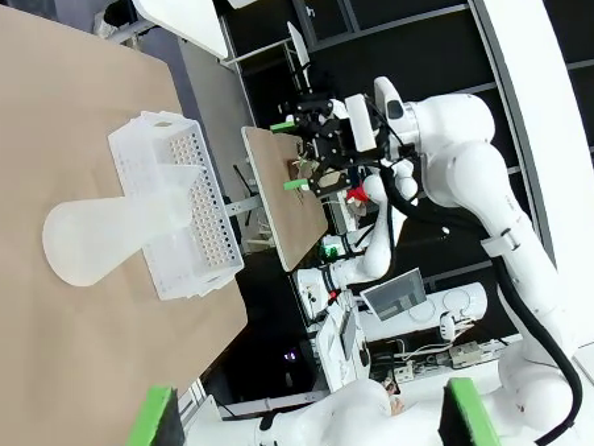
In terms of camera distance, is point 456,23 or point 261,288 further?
point 456,23

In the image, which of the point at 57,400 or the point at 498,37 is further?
the point at 498,37

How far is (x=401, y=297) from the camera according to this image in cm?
267.7

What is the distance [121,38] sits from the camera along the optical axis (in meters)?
1.172

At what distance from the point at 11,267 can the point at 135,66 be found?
1.717 ft

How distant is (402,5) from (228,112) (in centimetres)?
198.6

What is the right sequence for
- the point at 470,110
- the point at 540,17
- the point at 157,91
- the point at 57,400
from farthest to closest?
1. the point at 540,17
2. the point at 157,91
3. the point at 470,110
4. the point at 57,400

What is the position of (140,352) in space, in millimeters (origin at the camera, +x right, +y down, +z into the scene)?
(-215, 174, 610)

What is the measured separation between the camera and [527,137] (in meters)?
4.039

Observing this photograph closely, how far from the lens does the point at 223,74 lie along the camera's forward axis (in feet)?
13.792

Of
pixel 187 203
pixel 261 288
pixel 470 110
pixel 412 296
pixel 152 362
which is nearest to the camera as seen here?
pixel 187 203

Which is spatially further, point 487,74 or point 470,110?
point 487,74

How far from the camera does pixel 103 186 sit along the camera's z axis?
645mm

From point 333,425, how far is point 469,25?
4346mm

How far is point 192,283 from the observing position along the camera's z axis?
0.704 metres

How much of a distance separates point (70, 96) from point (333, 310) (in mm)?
1796

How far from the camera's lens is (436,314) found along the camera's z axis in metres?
2.962

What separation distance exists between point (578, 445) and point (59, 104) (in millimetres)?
3427

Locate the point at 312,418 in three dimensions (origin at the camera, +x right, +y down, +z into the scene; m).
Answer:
(0.027, 0.352, 0.810)

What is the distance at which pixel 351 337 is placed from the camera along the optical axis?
242.7 cm

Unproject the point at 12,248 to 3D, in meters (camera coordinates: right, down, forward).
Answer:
(-0.301, 0.022, 0.443)

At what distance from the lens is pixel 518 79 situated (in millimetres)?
3965

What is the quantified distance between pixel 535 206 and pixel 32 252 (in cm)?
456.4
